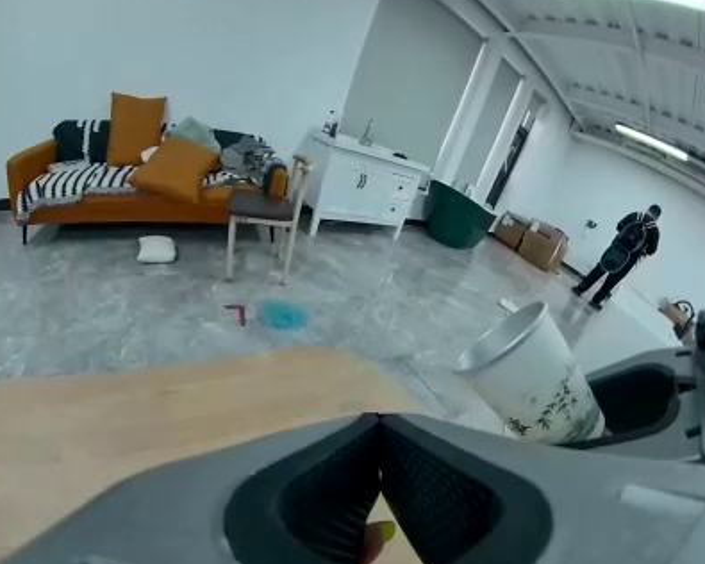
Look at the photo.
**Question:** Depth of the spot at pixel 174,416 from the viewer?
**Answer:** 37.3 centimeters

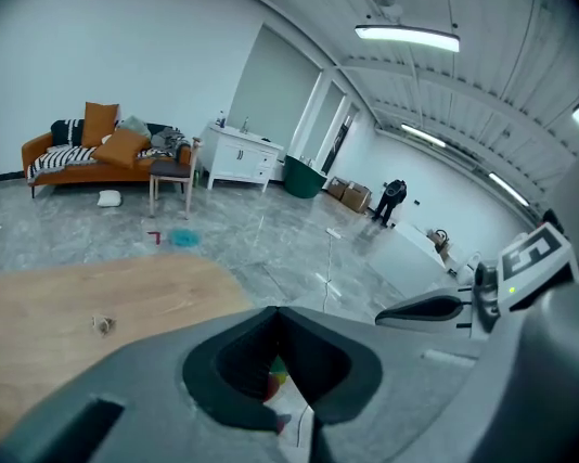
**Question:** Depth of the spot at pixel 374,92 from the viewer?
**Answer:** 296.2 centimeters

